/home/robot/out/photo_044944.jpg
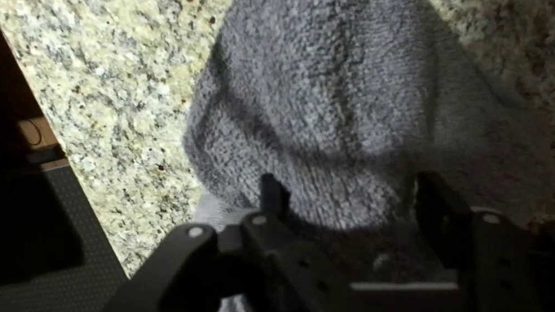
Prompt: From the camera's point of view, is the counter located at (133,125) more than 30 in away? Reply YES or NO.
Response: NO

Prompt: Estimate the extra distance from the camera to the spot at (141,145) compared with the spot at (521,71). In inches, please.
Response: 2.5

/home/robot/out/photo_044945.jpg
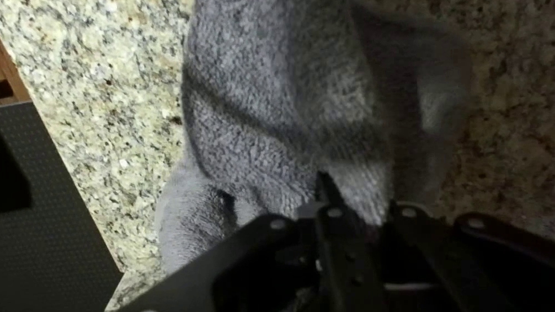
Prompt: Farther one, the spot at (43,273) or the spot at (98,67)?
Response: spot at (43,273)

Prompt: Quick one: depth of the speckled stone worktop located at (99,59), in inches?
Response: 13.8

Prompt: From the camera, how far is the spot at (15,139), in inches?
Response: 56.3

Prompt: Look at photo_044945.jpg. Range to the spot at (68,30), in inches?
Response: 13.4

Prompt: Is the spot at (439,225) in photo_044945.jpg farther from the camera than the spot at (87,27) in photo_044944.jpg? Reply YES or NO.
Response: NO

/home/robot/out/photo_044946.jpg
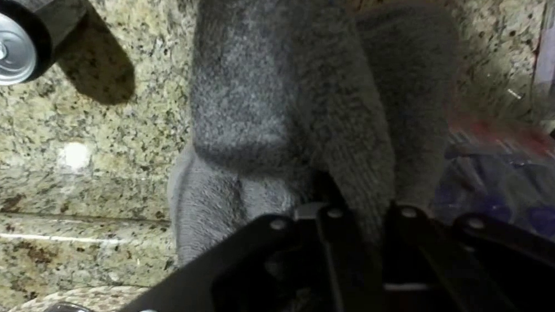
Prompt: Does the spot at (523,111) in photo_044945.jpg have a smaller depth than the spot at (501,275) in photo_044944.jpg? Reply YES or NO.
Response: NO

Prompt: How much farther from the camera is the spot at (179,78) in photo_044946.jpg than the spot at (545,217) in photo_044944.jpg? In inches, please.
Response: 5.8

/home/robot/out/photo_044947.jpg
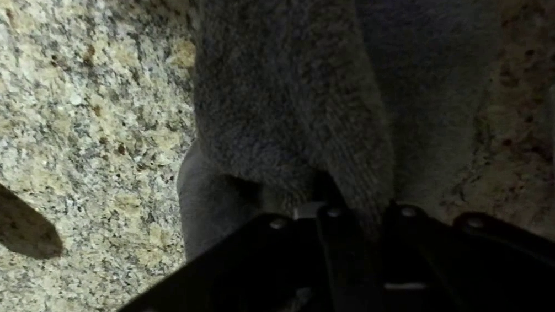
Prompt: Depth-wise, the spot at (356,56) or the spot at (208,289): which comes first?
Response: spot at (208,289)

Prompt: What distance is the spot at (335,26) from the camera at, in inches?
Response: 5.3

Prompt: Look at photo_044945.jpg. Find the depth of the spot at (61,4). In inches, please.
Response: 13.0

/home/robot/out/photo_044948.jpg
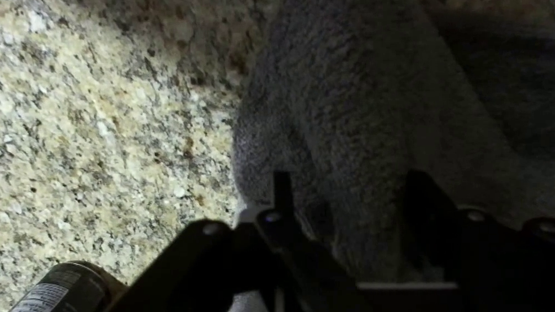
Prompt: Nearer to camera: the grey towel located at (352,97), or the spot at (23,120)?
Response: grey towel located at (352,97)

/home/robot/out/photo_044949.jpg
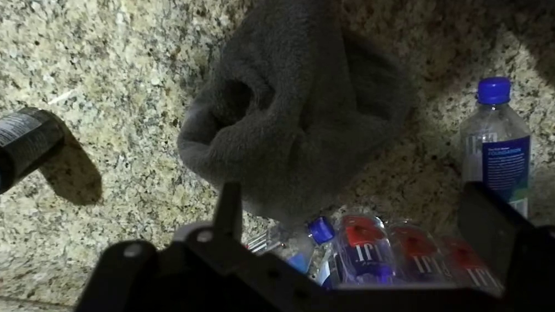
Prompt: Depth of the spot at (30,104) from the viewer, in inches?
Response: 18.9

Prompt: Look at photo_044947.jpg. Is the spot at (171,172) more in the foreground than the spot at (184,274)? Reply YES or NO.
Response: NO

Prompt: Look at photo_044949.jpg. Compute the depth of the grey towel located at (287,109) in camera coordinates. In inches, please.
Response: 13.4

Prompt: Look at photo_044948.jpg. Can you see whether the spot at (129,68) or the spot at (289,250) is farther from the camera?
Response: spot at (129,68)

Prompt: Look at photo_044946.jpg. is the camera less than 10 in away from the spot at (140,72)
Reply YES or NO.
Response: NO

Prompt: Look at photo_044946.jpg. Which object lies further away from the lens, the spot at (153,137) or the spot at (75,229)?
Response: spot at (153,137)

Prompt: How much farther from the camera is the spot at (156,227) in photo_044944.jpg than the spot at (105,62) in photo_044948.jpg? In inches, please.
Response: 2.8

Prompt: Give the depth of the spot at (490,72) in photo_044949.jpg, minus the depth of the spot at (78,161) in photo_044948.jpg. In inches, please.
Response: 5.2

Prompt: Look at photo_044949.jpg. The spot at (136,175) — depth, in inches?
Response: 20.2

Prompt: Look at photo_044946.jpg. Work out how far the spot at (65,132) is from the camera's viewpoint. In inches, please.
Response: 18.3

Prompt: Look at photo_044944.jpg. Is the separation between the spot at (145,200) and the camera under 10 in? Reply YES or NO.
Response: NO

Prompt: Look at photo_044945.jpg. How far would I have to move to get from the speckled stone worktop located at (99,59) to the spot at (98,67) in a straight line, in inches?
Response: 0.3

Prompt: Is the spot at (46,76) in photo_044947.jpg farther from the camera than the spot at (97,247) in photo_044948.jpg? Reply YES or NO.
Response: NO

